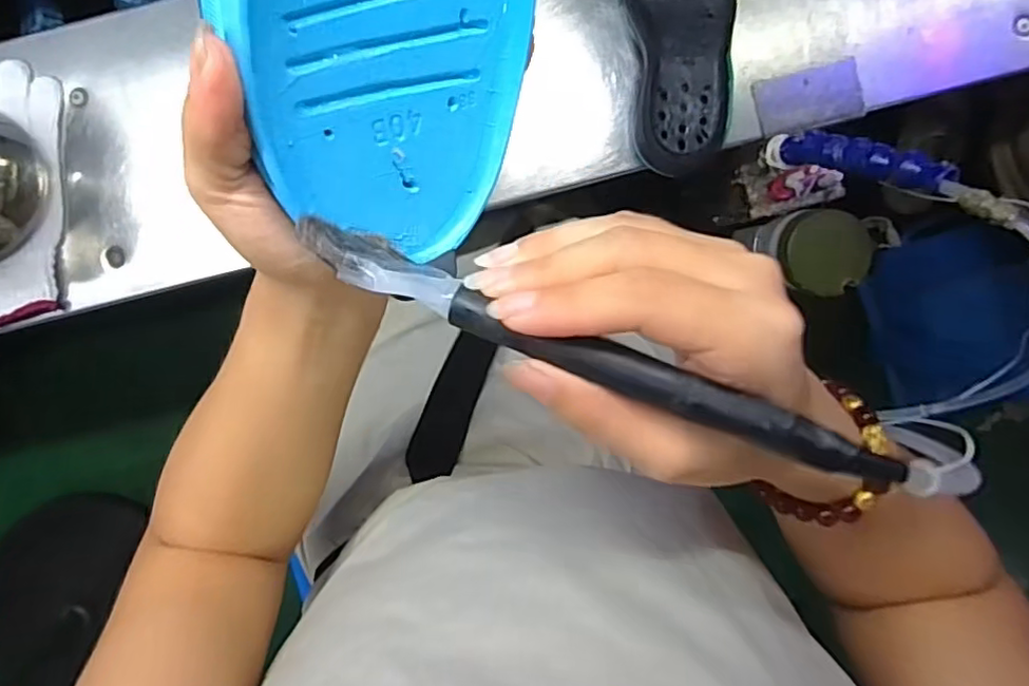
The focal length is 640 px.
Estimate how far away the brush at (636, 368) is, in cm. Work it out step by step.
Opposite edges: (314, 252), (979, 488)
True size across the view ≈ 20.2 cm
Size in pixels = √((979 - 314)² + (488 - 252)²) = 706 px
Depth = focal length × true size / size in pixels = 640 × 20.2 / 706 = 18.3 cm
